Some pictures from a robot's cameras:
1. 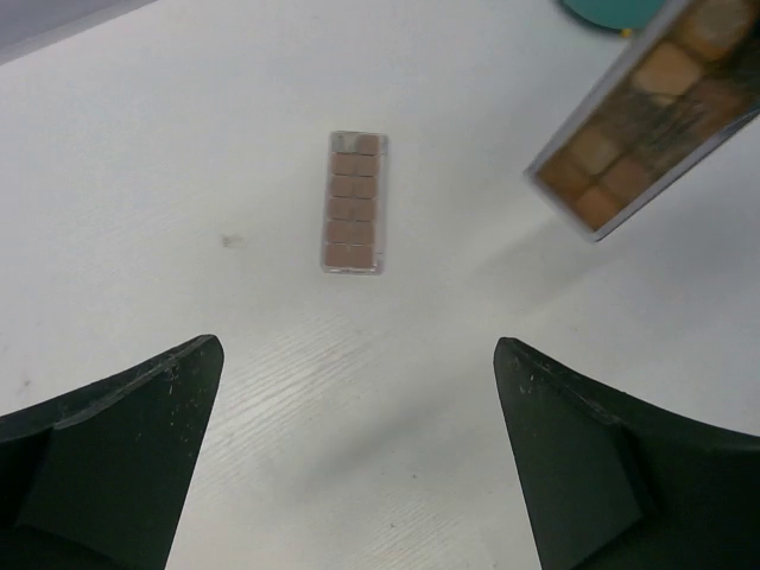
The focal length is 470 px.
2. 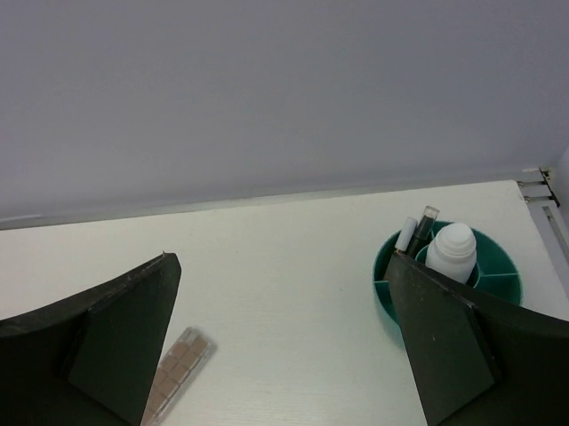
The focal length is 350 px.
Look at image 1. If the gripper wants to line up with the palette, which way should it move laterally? right
